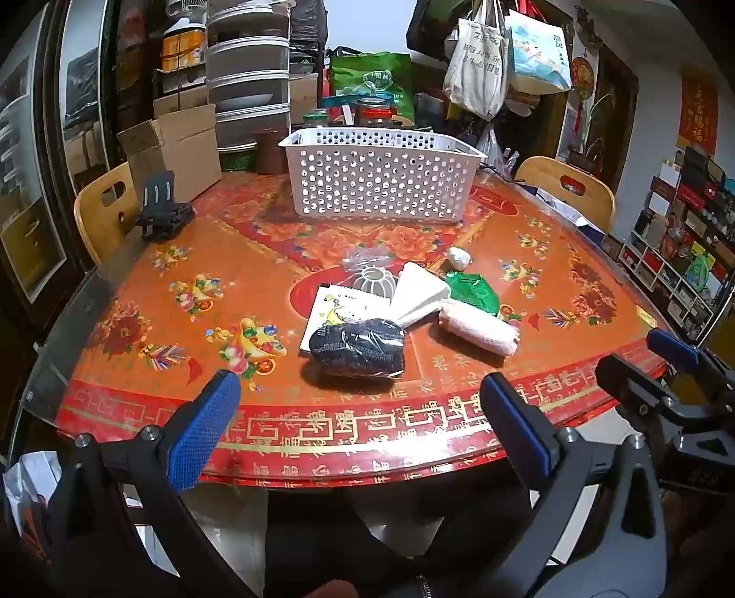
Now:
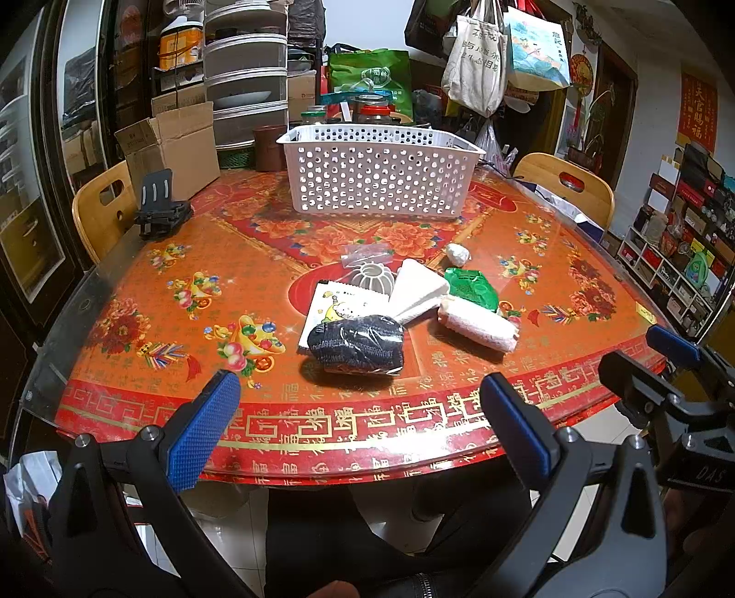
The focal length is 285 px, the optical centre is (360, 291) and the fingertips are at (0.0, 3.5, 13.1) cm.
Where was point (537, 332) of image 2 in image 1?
[538, 335]
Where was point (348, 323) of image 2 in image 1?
[350, 326]
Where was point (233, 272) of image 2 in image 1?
[234, 274]
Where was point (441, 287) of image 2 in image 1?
[442, 291]
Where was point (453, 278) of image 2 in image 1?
[454, 282]
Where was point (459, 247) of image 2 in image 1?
[460, 251]
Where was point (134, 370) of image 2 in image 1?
[135, 372]
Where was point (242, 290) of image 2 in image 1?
[244, 293]
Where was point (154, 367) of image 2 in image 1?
[155, 369]
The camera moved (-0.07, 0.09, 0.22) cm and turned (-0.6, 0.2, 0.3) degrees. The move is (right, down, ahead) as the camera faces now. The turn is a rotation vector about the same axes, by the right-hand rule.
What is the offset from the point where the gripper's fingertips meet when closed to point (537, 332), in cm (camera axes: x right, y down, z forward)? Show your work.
Same point in image 1: (538, 335)
Lens distortion: too large to triangulate
Depth by eye ≈ 26.0 cm
Right of the camera ≈ 19.1 cm
Down from the camera ≈ 4.4 cm
From the fingertips = (right, down, depth) − fingertips = (19.1, 4.4, 26.0) − (0.0, 3.5, 13.1) = (19.1, 0.9, 12.9) cm
Is that point where the fingertips would close? no
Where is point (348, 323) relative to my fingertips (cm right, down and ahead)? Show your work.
Same point in image 1: (350, 326)
Lens distortion: small
Corrected for the turn = (350, 326) rotated by (0.6, -0.2, -0.3) degrees = (349, 323)
Disparity in x = 349 − 348 = 1 px, too small to triangulate
Depth by eye ≈ 20.5 cm
Right of the camera = (x − centre x) × depth / focal length = (348 − 360) × 20.5 / 285 = -0.9 cm
Down from the camera = (y − centre y) × depth / focal length = (323 − 291) × 20.5 / 285 = 2.3 cm
From the fingertips = (right, down, depth) − fingertips = (-0.9, 2.3, 20.5) − (0.0, 3.5, 13.1) = (-0.9, -1.2, 7.4) cm
Is that point where the fingertips would close? no
